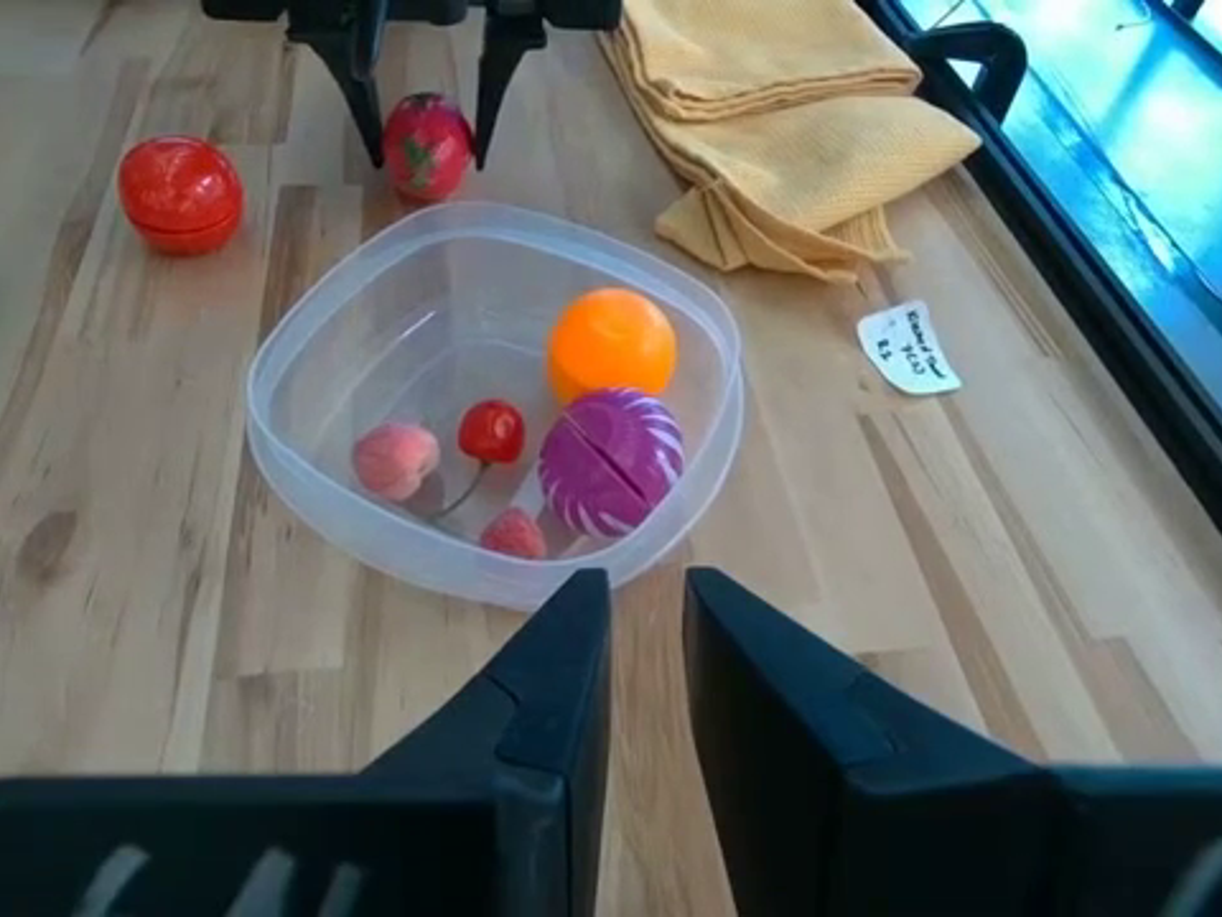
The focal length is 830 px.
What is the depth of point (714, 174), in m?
0.44
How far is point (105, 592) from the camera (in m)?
0.30
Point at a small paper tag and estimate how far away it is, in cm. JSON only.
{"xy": [907, 345], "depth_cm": 41.1}
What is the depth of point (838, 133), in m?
0.49
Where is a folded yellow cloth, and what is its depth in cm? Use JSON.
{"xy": [782, 115], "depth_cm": 51.0}
